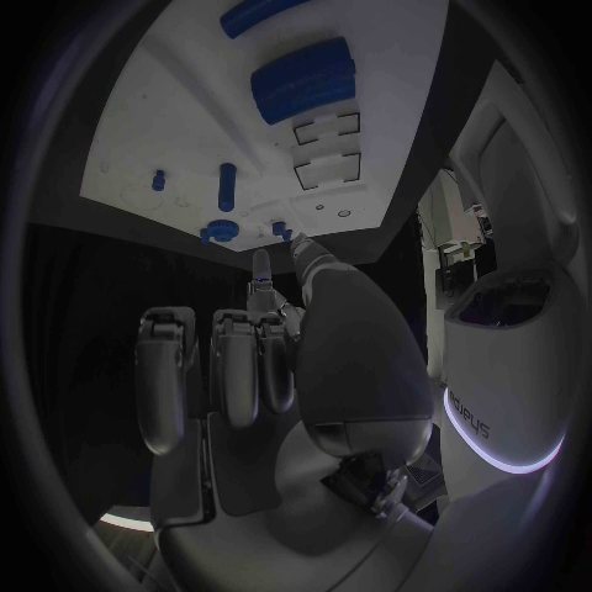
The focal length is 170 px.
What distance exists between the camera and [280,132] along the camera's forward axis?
12.7cm

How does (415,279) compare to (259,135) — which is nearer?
(259,135)

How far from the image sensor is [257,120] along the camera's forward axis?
111mm

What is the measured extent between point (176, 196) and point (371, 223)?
366 millimetres

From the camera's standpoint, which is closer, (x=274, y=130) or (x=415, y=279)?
(x=274, y=130)

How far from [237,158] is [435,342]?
9.483 ft

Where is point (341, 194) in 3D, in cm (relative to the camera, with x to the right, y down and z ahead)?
(7.4, -12.0, 22.4)

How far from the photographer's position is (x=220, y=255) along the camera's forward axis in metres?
0.49

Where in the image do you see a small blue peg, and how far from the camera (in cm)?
(280, 230), 29.9 cm

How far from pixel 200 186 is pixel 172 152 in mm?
66

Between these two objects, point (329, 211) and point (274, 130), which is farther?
point (329, 211)

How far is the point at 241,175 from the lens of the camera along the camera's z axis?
160 mm

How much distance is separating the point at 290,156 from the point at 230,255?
1.320 feet

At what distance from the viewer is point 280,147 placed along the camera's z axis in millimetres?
144

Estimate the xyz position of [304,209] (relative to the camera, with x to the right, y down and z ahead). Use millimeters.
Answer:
(21, -115, 264)

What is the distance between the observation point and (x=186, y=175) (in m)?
0.14

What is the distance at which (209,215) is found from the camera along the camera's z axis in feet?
0.81

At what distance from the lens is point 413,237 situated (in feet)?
4.52
